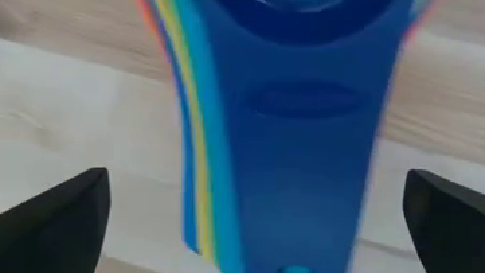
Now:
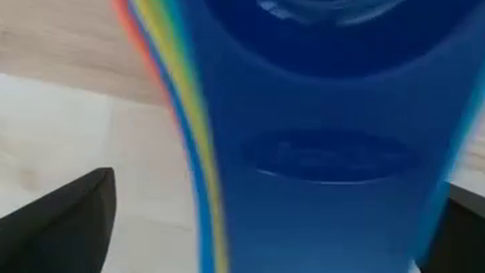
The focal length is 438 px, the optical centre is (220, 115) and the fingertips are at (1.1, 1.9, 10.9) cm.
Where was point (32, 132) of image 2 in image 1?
[51, 98]
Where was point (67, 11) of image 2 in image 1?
out of view
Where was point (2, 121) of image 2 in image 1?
[26, 87]
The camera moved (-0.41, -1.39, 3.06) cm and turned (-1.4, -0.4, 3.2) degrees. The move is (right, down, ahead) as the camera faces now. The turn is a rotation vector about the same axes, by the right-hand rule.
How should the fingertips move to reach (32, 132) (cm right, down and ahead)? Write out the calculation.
Match in image 1: (51, 98)
Lens distortion: small
Corrected for the turn = (51, 98) rotated by (1.4, 0.4, -3.2) degrees = (53, 97)
Parallax in y = 97 - 132 = -35 px
Pixels from centre = 97 - 115 = -18 px
Depth = (focal length * move down - pixels from centre * move ahead) / parallax = (438 * (-1.39) - (-18) * 3.06) / (-35) = (-608.82 - (-55.08)) / (-35) = -553.74 / (-35) = 15.8 cm
Right of the camera = (x - centre x) * depth / focal length = (32 - 220) * 15.8 / 438 = -6.8 cm
Down from the camera = (y - centre y) * depth / focal length = (132 - 115) * 15.8 / 438 = 0.6 cm
From the fingertips = (right, down, depth) - fingertips = (-6.8, 0.6, 15.8) - (1.1, 1.9, 10.9) = (-7.9, -1.3, 4.9) cm
If I closed now, would that point be between the fingertips? no
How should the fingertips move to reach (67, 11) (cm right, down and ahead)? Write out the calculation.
Match in image 1: out of view, so can't triangulate
Depth by eye ≈ 14.4 cm
Right of the camera = (x - centre x) * depth / focal length = (67 - 220) * 14.4 / 438 = -5.0 cm
Down from the camera = (y - centre y) * depth / focal length = (11 - 115) * 14.4 / 438 = -3.4 cm
From the fingertips = (right, down, depth) - fingertips = (-5.0, -3.4, 14.4) - (1.1, 1.9, 10.9) = (-6.1, -5.3, 3.5) cm
If I closed now, would that point be between the fingertips? no
